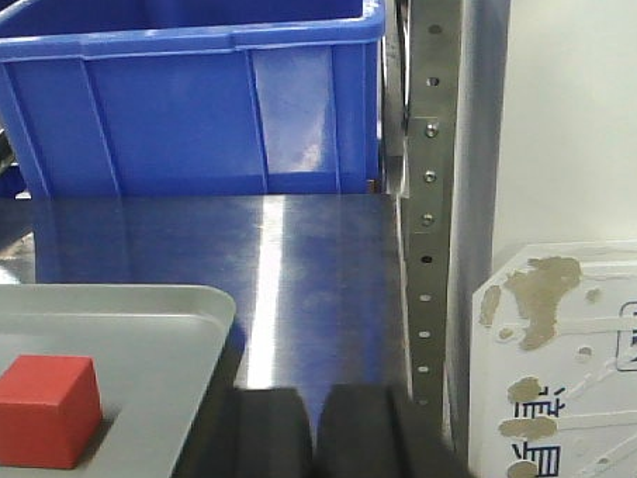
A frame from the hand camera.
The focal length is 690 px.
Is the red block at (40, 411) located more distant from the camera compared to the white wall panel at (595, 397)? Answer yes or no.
no
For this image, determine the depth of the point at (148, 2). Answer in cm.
95.0
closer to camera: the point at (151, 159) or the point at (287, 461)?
point at (287, 461)
